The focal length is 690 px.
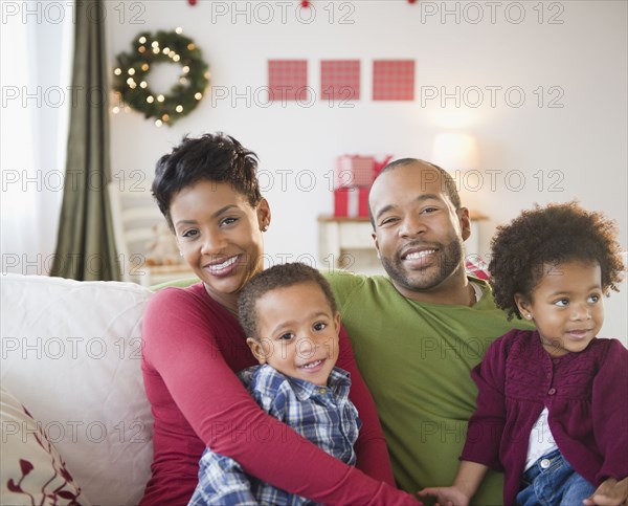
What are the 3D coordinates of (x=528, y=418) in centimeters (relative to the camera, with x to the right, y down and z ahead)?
(43, 33, 139)

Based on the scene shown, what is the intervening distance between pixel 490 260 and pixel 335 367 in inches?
16.9

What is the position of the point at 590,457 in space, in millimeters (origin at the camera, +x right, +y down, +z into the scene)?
(514, 379, 1279)

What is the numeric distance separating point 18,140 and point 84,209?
0.77m

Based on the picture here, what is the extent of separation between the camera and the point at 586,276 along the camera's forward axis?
1.35 metres

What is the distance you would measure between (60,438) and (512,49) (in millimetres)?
4687

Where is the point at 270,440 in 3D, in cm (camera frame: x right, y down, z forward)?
(-7, 32, 117)

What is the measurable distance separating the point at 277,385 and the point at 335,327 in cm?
18

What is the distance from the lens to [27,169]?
157 inches

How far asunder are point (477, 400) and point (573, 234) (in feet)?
1.33

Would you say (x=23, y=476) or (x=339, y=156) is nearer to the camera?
(x=23, y=476)

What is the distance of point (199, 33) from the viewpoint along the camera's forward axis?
5.11 meters

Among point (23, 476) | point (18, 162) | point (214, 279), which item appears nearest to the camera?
point (23, 476)

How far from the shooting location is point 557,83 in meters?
5.23

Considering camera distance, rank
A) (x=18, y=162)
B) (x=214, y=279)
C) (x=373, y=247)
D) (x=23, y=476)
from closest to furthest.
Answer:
1. (x=23, y=476)
2. (x=214, y=279)
3. (x=18, y=162)
4. (x=373, y=247)

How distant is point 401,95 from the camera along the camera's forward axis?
5.17m

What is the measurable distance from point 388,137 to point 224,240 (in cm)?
394

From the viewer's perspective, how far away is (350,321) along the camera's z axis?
1595mm

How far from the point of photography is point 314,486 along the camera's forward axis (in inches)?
45.8

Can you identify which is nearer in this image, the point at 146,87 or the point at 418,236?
the point at 418,236

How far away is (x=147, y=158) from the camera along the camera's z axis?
16.9ft

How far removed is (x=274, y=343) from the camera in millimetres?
1332
